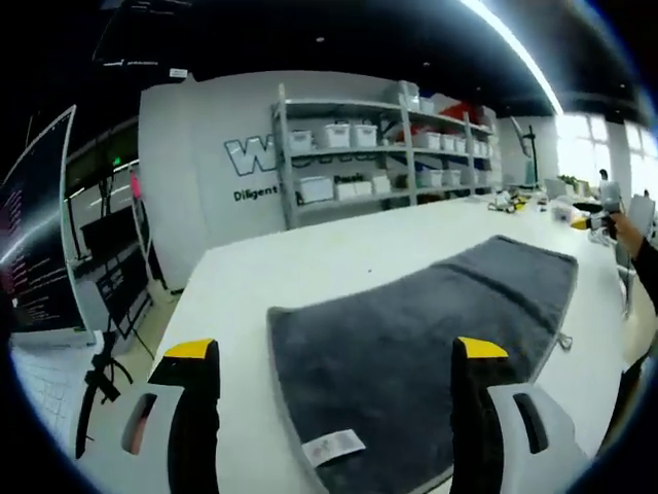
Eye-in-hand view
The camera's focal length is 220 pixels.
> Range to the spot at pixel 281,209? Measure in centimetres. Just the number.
261.0
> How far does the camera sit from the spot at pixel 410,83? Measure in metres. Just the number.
2.235
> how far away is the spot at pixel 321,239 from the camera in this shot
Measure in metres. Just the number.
0.824
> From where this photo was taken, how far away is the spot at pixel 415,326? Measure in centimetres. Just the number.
29.2
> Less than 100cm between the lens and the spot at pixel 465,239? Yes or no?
yes
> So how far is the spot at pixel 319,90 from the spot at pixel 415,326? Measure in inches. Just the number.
121.4
